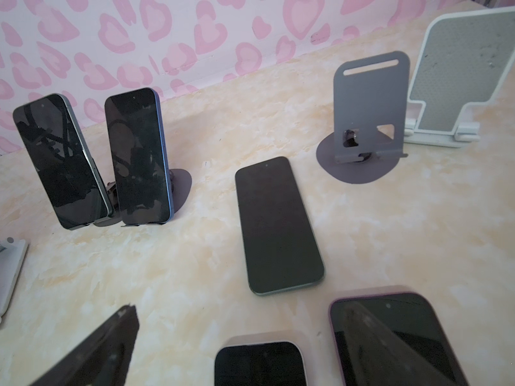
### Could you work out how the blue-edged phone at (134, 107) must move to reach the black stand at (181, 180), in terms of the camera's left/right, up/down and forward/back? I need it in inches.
right: 1.5 / down: 2.9 / forward: 2.6

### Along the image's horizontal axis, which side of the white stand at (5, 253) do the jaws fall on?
right

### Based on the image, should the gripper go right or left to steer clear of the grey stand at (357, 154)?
left

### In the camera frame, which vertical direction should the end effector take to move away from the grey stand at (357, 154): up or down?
down

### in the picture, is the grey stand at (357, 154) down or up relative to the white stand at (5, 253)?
up

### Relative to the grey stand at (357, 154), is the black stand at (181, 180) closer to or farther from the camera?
farther

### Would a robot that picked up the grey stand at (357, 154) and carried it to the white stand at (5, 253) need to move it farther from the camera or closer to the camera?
farther

